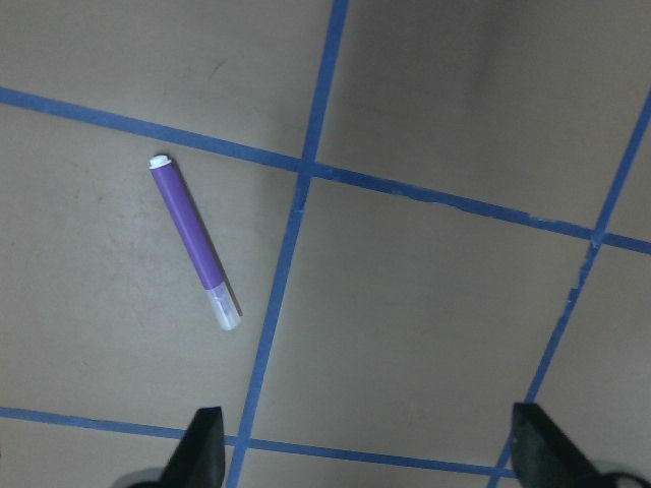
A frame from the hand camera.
I need to know which of point (87, 51) and point (68, 455) is farther from the camera.
A. point (68, 455)
B. point (87, 51)
A

In this picture, how far from the camera is point (416, 399)?
A. 16 in
B. 24 in
A

How far is point (360, 245) from me, looking through this camera?
A. 7 in
B. 14 in
B

Find the distance between point (343, 178) and the camera.
A. 29 in
B. 13 in
B

What depth does the camera see point (596, 418) at?
A. 5 in
B. 7 in
C. 17 in
D. 11 in
C

Could you estimate how far point (292, 109) is from the camera?
A. 13 in
B. 18 in
A

